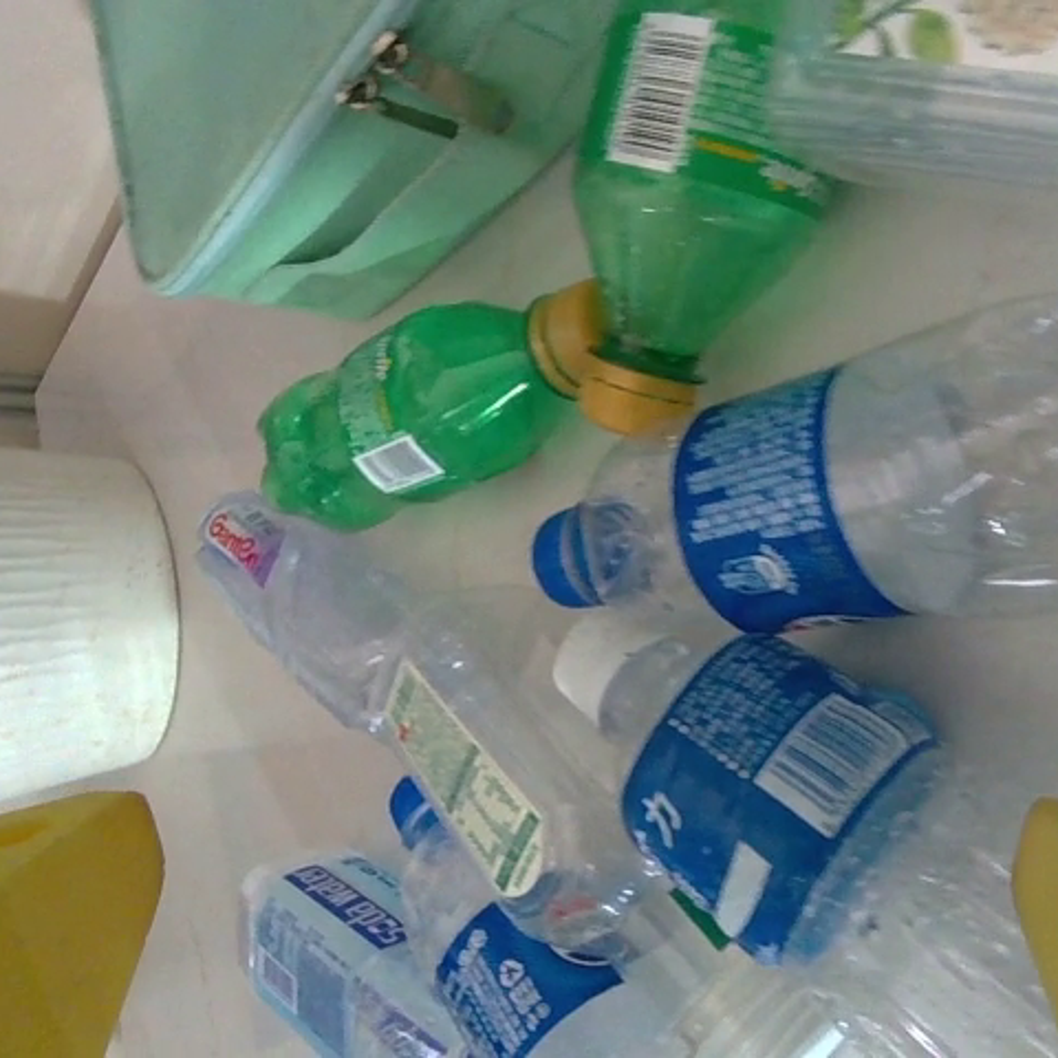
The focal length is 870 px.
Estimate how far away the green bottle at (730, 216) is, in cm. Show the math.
Real span ≈ 5.7 cm
Edge pixels: (580, 216), (818, 216)
Span in the image = 818 − 580 = 238 px
Depth = focal length × real span / span in the image = 870 × 5.7 / 238 = 20.8 cm
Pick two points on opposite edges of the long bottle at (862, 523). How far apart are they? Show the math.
Real span ≈ 5.0 cm
Edge pixels: (818, 373), (890, 616)
Span in the image = √((890 − 818)² + (616 − 373)²) = 253 px
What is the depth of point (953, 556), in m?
0.156
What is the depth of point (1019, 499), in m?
0.148
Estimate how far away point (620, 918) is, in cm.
22.1
